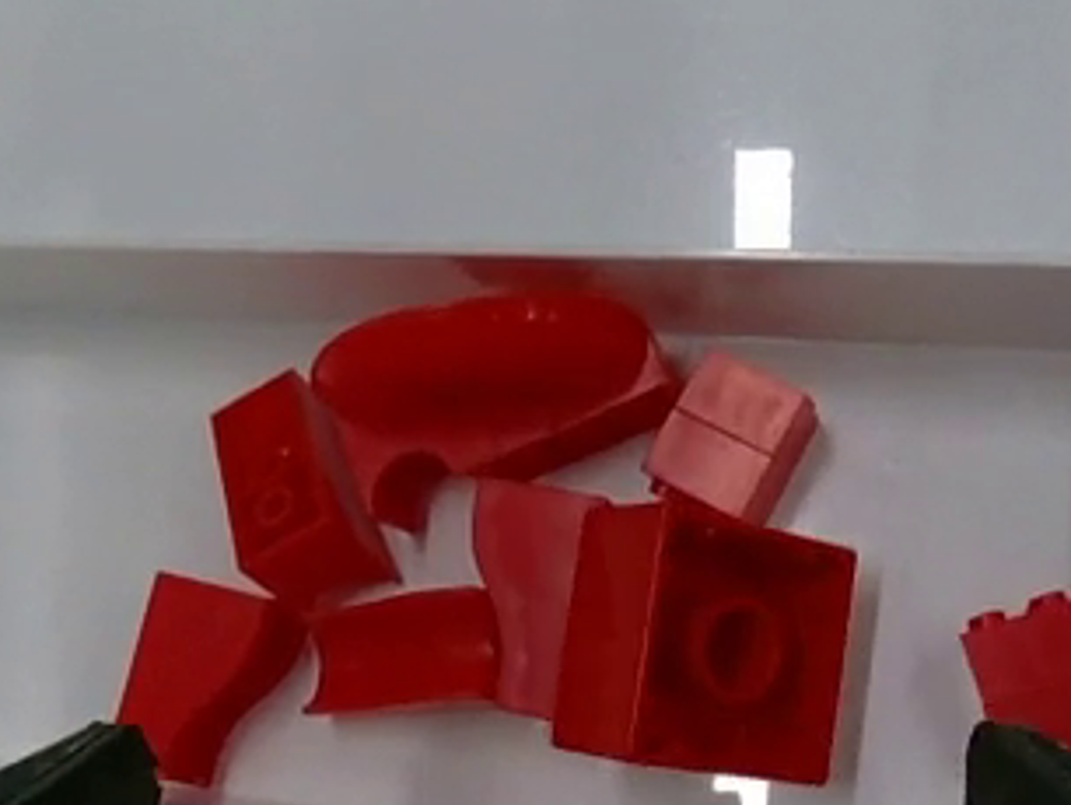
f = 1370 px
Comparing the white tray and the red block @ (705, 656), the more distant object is the white tray.
